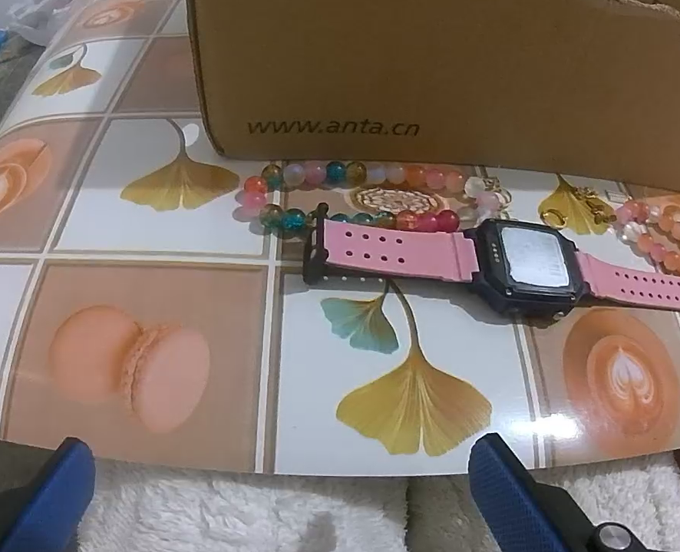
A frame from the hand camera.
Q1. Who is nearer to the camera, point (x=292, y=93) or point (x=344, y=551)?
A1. point (x=344, y=551)

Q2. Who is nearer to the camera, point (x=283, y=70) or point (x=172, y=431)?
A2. point (x=172, y=431)

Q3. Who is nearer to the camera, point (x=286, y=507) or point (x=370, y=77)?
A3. point (x=286, y=507)

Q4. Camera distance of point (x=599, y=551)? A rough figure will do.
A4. about 6 cm

